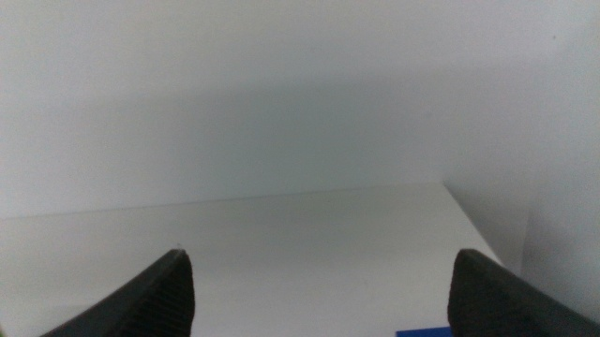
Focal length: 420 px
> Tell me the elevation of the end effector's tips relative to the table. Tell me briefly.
The tips are 8.9 inches up.
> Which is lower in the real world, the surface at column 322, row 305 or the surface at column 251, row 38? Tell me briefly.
The surface at column 322, row 305 is lower.
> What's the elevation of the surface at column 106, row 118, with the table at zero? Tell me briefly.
It's 5.9 inches up.
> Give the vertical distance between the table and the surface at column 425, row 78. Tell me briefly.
It's 6.5 inches up.
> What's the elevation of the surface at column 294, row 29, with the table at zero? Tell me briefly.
It's 9.8 inches up.
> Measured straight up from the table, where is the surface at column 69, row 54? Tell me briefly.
It's 9.6 inches up.
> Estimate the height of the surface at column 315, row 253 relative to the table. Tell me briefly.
It's 0.0 inches up.
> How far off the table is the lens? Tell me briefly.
It's 12.0 inches up.
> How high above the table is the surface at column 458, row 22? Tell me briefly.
Its height is 9.4 inches.
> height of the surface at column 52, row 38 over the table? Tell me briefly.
It's 10.5 inches up.
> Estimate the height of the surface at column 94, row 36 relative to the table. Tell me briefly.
It's 10.4 inches up.
